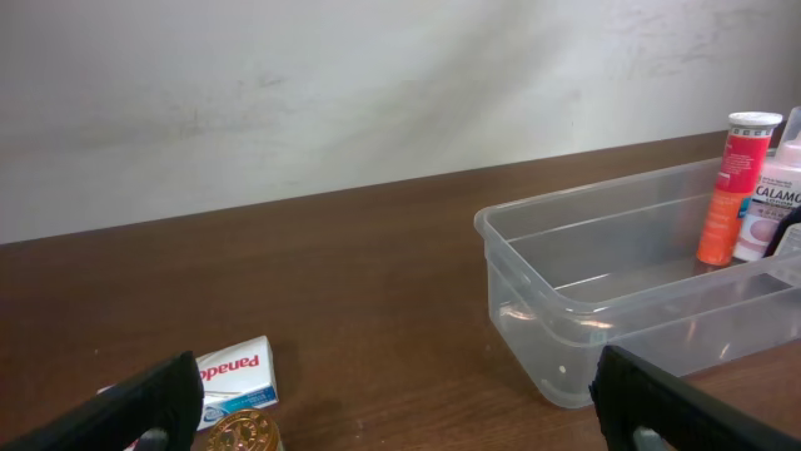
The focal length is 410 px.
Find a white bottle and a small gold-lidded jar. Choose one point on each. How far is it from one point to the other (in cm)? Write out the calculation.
White bottle: at (777, 194), depth ≈ 34.6 cm
Small gold-lidded jar: at (245, 431), depth ≈ 22.1 cm
Difference across the image ≈ 43.2 cm
Depth difference = 34.6 - 22.1 = 12.5 cm
Distance = sqrt(difference across the image^2 + depth difference^2) = sqrt(43.2^2 + 12.5^2) = 45.0 cm
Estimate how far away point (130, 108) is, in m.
0.519
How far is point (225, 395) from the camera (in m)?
0.275
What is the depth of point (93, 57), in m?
0.486
